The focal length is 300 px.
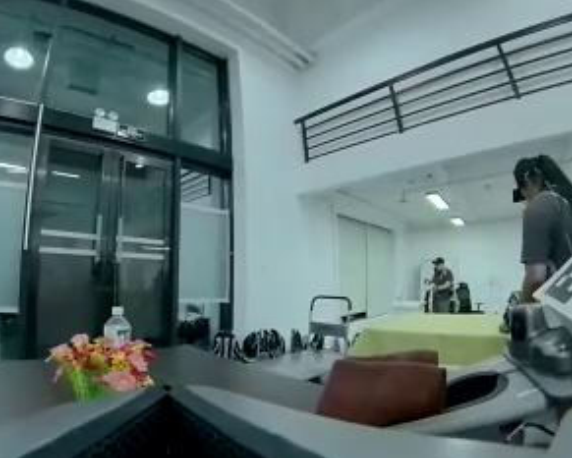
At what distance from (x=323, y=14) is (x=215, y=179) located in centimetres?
332.3

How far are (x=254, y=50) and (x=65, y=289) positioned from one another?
4618mm

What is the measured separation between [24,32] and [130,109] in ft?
5.207

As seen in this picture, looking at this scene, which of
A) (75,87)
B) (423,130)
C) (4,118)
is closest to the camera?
(4,118)

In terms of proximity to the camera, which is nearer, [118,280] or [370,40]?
[118,280]

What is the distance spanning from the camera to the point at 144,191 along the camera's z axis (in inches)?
120.06

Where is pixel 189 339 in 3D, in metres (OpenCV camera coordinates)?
(-1.127, 1.387, 3.422)

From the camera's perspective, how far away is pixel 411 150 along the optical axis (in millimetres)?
4022

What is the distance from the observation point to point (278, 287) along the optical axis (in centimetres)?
420.5

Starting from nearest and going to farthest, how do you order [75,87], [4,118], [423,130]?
[4,118] → [75,87] → [423,130]

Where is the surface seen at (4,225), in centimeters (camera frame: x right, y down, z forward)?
(-242.1, -6.6, 182.5)

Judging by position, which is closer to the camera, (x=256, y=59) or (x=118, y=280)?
(x=118, y=280)

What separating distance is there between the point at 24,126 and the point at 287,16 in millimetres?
4337

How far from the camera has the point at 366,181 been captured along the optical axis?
4521mm

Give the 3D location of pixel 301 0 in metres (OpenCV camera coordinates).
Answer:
(0.494, -3.509, 4.229)

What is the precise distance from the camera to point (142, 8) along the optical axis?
3116mm

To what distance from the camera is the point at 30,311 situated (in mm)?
1885

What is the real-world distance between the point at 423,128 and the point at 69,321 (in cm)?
473.5

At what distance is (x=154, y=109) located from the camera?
3409 mm

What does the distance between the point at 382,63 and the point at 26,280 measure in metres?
5.408

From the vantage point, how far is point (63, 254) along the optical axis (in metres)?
2.249

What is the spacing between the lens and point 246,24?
13.885ft
